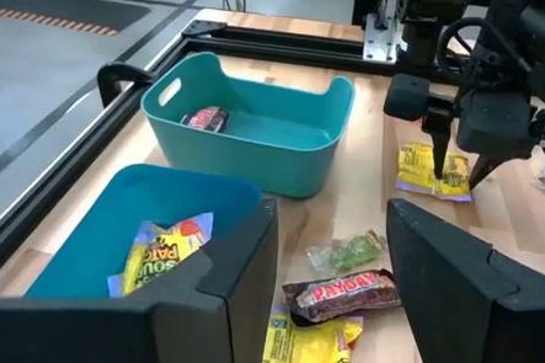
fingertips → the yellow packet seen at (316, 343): 215 mm
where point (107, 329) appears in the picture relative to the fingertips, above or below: below
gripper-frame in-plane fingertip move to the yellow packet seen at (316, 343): right: 3 mm and down: 176 mm
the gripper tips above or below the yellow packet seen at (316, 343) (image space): above
